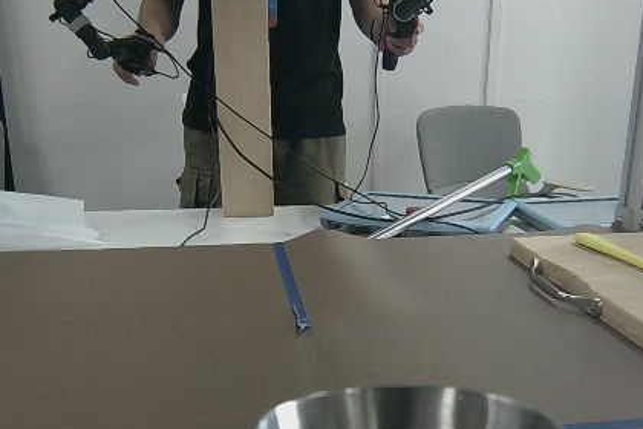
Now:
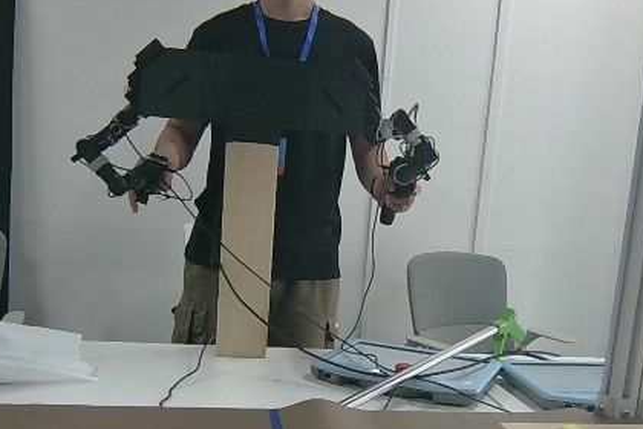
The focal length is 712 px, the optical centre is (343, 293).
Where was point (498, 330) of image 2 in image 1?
[511, 170]
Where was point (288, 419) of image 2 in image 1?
[293, 248]
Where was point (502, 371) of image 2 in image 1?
[517, 211]
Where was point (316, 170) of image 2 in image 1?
[312, 18]
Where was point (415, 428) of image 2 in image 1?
[425, 250]
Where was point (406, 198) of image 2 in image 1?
[408, 38]
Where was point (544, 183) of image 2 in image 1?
[557, 25]
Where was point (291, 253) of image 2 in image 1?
[293, 110]
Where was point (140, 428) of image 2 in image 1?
[141, 264]
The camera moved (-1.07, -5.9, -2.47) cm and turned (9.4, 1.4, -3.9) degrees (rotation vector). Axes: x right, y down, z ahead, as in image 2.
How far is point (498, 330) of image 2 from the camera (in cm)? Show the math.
Match in image 1: (511, 170)
Lens distortion: small
With the camera's turn undone = (511, 170) rotated by (-9.4, -1.4, 3.9) degrees = (494, 299)
Disparity in y = 299 - 330 = -31 px
Pixels from centre = 299 - 293 = 6 px
Depth = (focal length · move down - pixels from centre · move ahead) / disparity = (712 · (-5.9) - 6 · (-2.47)) / (-31) = (-4200.8 - (-14.82)) / (-31) = -4185.98 / (-31) = 135.0 cm
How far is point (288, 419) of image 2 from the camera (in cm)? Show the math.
Match in image 1: (293, 248)
Lens distortion: small
With the camera's turn undone = (293, 248) rotated by (-9.4, -1.4, 3.9) degrees = (274, 361)
Disparity in y = 361 - 419 = -58 px
Pixels from centre = 361 - 293 = 68 px
Depth = (focal length · move down - pixels from centre · move ahead) / disparity = (712 · (-5.9) - 68 · (-2.47)) / (-58) = (-4200.8 - (-167.96)) / (-58) = -4032.84 / (-58) = 69.5 cm
